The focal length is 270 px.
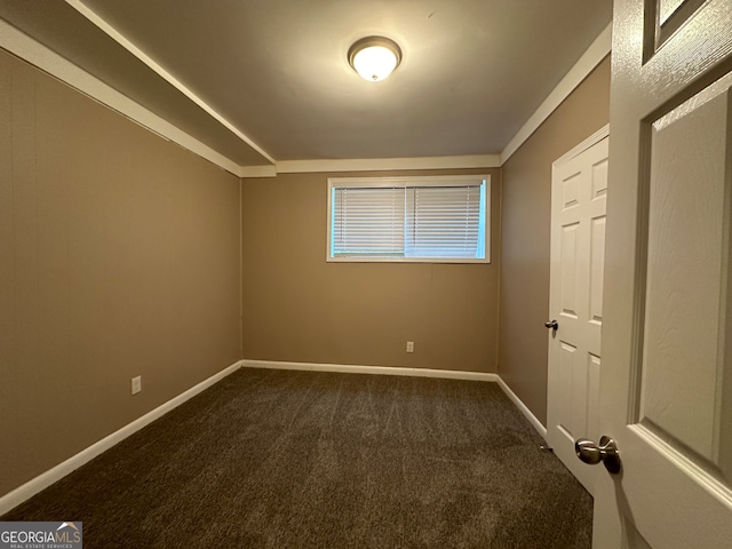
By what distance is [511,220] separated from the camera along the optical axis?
267 centimetres

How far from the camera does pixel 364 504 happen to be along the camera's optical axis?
141cm

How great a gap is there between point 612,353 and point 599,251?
1200mm

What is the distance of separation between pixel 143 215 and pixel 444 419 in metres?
2.86

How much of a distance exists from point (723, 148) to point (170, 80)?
2488mm

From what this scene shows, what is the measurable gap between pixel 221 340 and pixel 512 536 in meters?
2.91

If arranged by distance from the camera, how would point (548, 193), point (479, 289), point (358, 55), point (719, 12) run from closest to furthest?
1. point (719, 12)
2. point (358, 55)
3. point (548, 193)
4. point (479, 289)

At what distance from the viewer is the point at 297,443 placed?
1.90m

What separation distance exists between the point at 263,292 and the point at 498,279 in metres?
2.73

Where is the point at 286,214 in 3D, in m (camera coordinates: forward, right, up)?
(3.27, -0.95, 0.72)

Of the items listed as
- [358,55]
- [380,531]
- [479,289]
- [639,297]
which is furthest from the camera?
[479,289]

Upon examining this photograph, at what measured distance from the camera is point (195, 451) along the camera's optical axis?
180 cm

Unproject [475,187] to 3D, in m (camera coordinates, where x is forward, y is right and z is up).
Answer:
(3.08, 1.23, 0.99)

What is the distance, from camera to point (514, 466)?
67.0 inches

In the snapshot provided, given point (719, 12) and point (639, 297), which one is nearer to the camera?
point (719, 12)

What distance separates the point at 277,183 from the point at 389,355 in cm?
243

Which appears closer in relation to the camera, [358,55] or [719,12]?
[719,12]

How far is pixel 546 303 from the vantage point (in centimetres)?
201

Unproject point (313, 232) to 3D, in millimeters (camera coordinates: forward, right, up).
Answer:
(3242, -618, 496)

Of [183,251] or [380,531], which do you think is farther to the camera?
[183,251]

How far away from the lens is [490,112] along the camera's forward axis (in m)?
2.17

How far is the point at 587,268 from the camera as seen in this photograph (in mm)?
1568

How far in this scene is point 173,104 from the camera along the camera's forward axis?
2.02 meters
